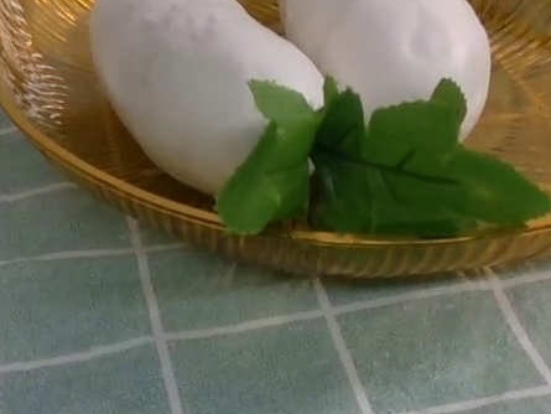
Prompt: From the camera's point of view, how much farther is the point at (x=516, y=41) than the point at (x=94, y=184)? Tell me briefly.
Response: Just about 12.2 cm.

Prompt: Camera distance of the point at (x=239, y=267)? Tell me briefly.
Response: 32.8 cm from the camera.

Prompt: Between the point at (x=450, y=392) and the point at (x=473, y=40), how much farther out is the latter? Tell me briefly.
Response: Looks like 5.5 cm.

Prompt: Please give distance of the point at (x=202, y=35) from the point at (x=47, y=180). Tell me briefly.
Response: 7.8 cm or so.

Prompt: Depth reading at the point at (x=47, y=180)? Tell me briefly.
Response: Estimated at 36.4 cm.

